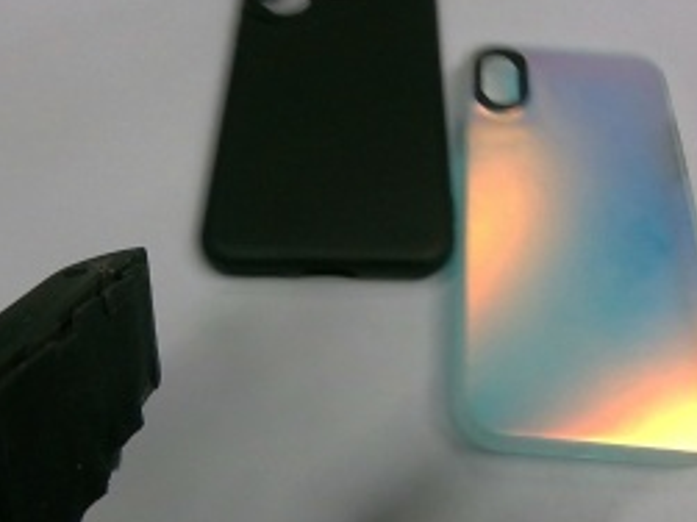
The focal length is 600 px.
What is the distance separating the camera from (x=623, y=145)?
206 mm

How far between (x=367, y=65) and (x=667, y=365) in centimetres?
13.7

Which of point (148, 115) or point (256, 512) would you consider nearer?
point (256, 512)

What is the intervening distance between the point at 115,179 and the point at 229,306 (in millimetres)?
62

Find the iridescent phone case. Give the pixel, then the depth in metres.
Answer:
[578,256], 0.185 metres

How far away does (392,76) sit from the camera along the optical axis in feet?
0.69

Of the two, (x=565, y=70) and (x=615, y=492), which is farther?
(x=565, y=70)

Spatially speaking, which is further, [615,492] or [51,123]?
[51,123]

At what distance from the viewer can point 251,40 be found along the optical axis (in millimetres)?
218

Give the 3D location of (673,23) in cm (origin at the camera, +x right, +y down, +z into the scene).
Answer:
(13.2, -9.7, 23.7)

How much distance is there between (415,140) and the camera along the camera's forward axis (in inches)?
7.70

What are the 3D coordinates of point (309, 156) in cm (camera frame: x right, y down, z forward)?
(-1.2, -3.3, 19.3)

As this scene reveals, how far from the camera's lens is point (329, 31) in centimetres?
22.1

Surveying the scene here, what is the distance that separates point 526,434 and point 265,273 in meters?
0.09

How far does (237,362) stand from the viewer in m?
0.17

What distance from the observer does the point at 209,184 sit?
18.9 centimetres

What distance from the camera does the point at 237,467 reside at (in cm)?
15.6

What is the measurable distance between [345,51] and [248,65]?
1.37 inches

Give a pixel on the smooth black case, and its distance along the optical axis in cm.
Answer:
(340, 101), 20.4 cm
